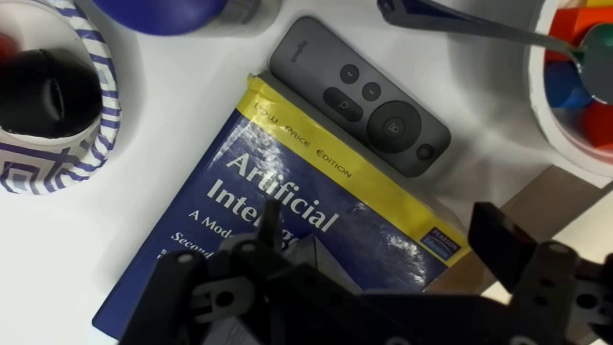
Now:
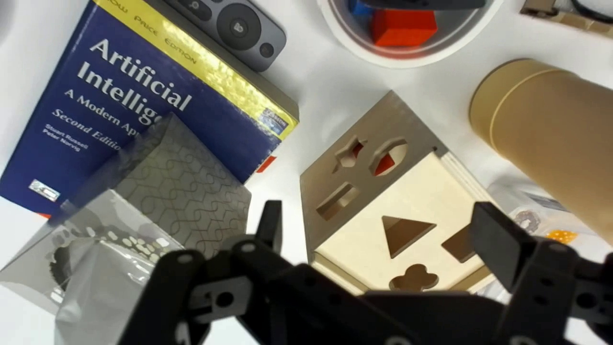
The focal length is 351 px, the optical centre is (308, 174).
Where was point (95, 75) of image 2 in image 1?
[227, 194]
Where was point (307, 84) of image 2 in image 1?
[469, 189]
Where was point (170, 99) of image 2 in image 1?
[312, 219]
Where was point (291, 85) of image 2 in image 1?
[449, 190]
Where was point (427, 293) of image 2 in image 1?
on the gripper
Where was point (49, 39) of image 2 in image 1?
[171, 148]
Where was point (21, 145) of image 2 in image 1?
[130, 273]
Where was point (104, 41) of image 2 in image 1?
[244, 155]
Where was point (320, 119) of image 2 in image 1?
hidden
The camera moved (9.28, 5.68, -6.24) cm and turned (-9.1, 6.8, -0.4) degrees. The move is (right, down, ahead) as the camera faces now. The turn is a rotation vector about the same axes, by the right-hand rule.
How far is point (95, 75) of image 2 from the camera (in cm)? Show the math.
Match in image 1: (227, 194)
Lens distortion: small
Corrected for the turn = (227, 194) rotated by (9.1, -6.8, 0.4) degrees = (181, 137)
Shift in x = 181 − 95 = 86 px
Pixels from centre = 181 − 308 = -127 px
Depth = (focal length × move right − pixels from centre × move ahead) / shift = (351 × 9.28 − (-127) × (-6.24)) / 86 = (3257.28 − 792.48) / 86 = 2464.8 / 86 = 28.7 cm
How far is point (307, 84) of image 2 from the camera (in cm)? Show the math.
Match in image 1: (469, 189)
Lens distortion: small
Corrected for the turn = (469, 189) rotated by (9.1, -6.8, 0.4) degrees = (422, 135)
Shift in x = 422 − 307 = 115 px
Pixels from centre = 422 − 308 = 114 px
Depth = (focal length × move right − pixels from centre × move ahead) / shift = (351 × 9.28 − 114 × (-6.24)) / 115 = (3257.28 − (-711.36)) / 115 = 3968.64 / 115 = 34.5 cm
